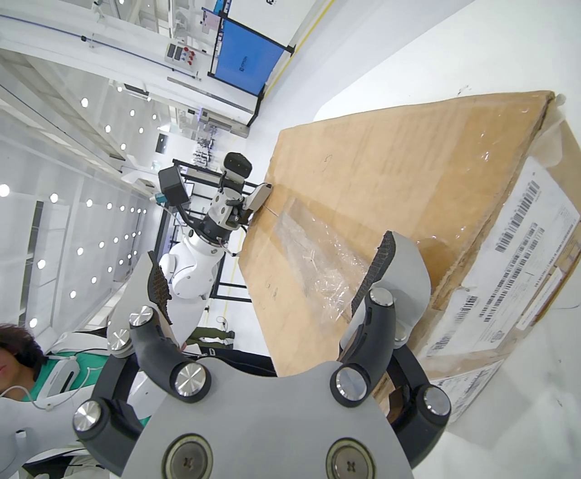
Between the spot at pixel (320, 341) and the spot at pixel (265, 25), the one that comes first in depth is the spot at pixel (320, 341).
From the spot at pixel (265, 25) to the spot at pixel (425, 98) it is 3.75m.
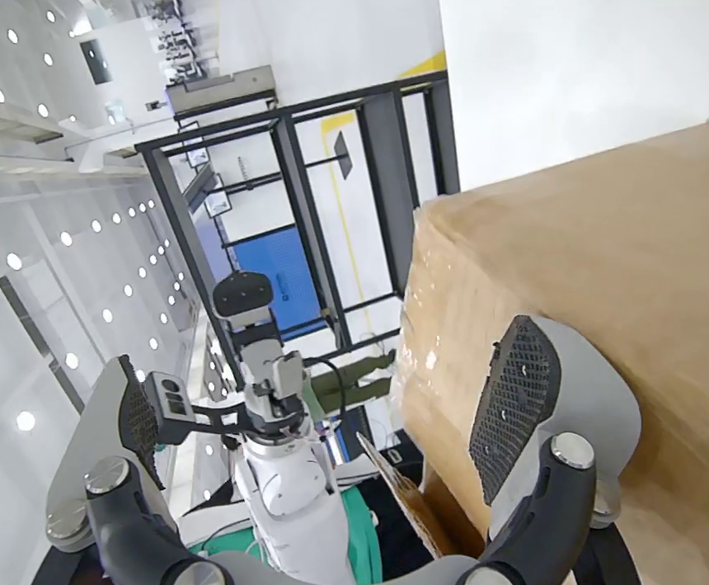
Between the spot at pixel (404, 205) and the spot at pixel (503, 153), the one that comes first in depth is the spot at pixel (503, 153).
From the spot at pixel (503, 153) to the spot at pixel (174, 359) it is 6.59m.
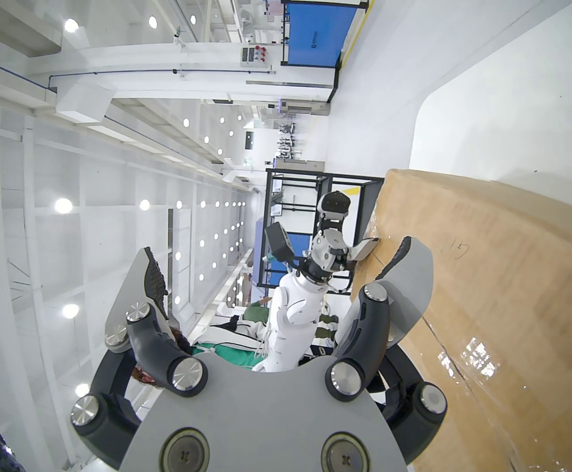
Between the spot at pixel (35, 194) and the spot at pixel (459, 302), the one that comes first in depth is the spot at pixel (459, 302).
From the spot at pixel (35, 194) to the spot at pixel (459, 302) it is 4.54m.
